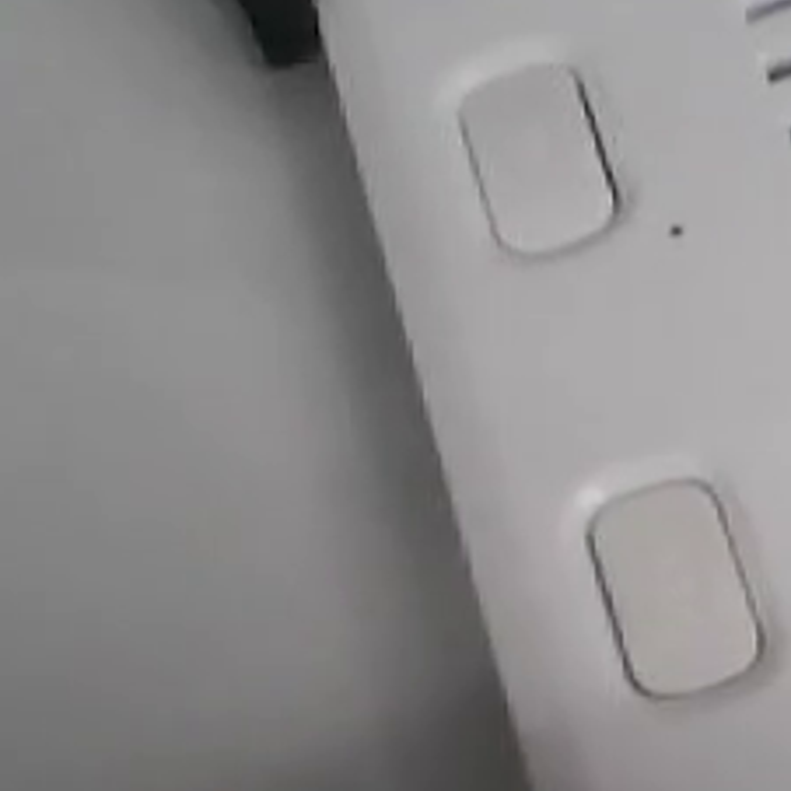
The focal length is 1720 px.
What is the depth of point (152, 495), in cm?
16.7
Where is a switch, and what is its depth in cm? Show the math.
Position in the image: (530, 124)
Opposite edges: (479, 180), (599, 141)
Apparent span = √((599 - 479)² + (180 - 141)²) = 126 px
Real span ≈ 1.1 cm
Depth = focal length · real span / apparent span = 1720 · 1.1 / 126 = 15.0 cm
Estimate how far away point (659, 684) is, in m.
0.132
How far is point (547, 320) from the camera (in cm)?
14.3
